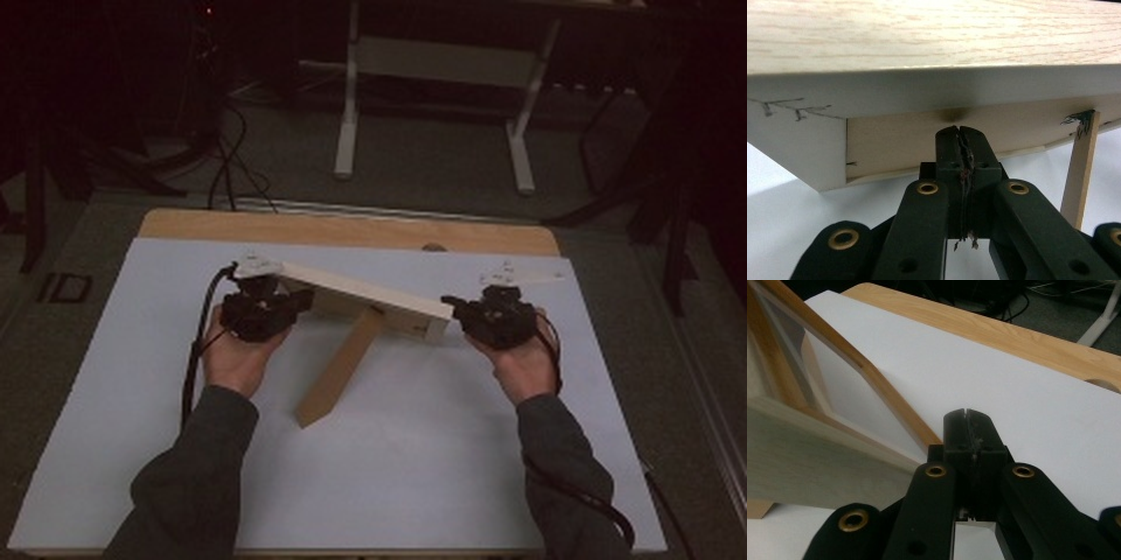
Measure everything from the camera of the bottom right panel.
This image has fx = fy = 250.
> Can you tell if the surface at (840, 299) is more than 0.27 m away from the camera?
yes
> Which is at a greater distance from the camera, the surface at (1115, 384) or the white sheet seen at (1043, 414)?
surface at (1115, 384)
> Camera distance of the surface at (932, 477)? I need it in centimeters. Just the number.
7.0
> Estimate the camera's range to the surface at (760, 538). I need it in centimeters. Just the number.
21.8
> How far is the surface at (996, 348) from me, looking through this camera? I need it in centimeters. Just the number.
38.3
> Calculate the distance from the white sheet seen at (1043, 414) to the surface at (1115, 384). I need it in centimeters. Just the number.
12.5
